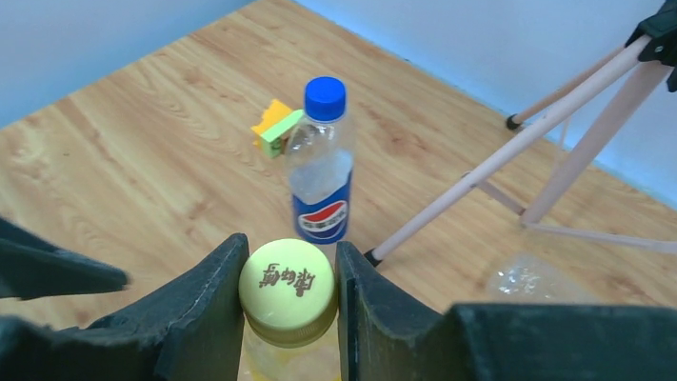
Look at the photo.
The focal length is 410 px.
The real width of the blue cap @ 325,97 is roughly 1.2in.
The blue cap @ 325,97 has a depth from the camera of 11.1in.
